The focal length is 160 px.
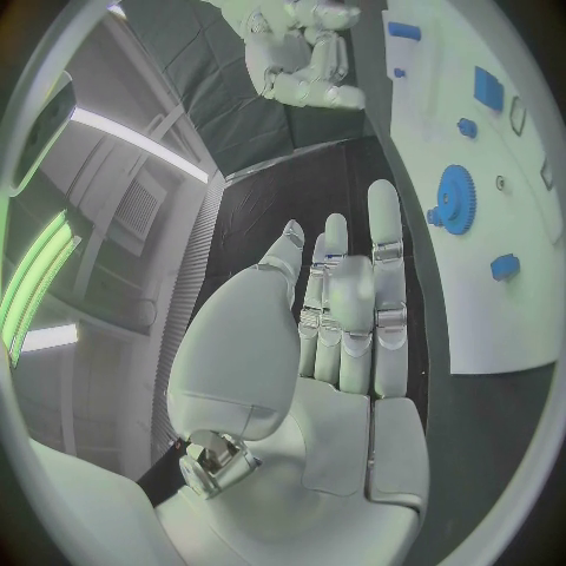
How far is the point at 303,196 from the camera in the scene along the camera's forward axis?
898 millimetres

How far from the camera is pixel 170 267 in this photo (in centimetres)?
146.9

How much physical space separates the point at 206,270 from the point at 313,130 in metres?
1.110

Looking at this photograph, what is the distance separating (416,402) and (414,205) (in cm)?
58.6

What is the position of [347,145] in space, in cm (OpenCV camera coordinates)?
(41.3, -74.4, 88.0)

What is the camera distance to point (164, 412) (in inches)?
38.30

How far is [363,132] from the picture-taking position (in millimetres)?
848

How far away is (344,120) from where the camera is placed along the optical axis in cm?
82.2

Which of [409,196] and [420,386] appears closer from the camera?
[409,196]

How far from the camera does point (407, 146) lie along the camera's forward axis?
0.180 metres

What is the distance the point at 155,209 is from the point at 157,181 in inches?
12.83

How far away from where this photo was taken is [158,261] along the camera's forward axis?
1624 millimetres

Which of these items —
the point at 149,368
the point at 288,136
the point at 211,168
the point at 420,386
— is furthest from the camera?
the point at 211,168

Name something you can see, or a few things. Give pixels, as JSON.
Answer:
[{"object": "gear", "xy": [453, 195]}]

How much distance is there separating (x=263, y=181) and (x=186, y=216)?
109.6cm

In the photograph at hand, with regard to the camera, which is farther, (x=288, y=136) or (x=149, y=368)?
(x=149, y=368)

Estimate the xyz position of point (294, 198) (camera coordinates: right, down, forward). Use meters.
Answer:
(0.052, -0.415, 0.921)

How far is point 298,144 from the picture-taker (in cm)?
101.3
